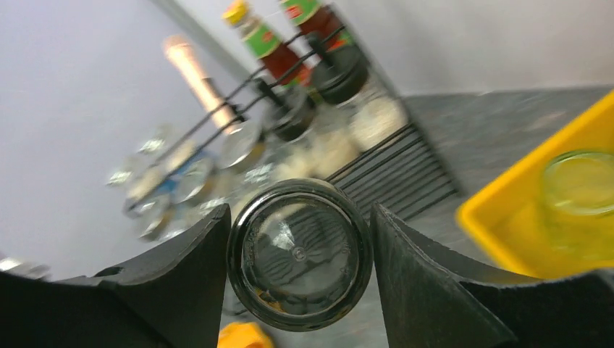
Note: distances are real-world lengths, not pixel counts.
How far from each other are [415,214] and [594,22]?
0.964 ft

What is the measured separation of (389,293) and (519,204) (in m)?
0.332

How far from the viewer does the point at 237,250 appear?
0.423 ft

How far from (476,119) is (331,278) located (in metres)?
0.441

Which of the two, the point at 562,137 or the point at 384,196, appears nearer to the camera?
the point at 562,137

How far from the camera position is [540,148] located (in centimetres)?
33.2

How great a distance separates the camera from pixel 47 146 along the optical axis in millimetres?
596

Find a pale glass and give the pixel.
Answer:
(579,181)

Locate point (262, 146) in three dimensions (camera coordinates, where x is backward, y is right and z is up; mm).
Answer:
(-350, -48, 31)

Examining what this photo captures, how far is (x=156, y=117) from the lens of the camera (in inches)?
28.20

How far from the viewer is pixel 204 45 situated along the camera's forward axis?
0.755m

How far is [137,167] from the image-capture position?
1.592ft

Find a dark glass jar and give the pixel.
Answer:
[299, 254]

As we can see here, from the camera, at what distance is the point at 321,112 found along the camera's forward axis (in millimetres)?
330

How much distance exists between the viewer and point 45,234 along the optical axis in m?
0.613

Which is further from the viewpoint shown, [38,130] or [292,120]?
[38,130]

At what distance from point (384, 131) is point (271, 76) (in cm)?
16.9

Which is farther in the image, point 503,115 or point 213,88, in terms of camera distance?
point 213,88

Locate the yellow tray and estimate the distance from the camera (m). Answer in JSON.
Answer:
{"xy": [507, 217], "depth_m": 0.368}

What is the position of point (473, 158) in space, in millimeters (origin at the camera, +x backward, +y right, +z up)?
(-442, 238, 23)
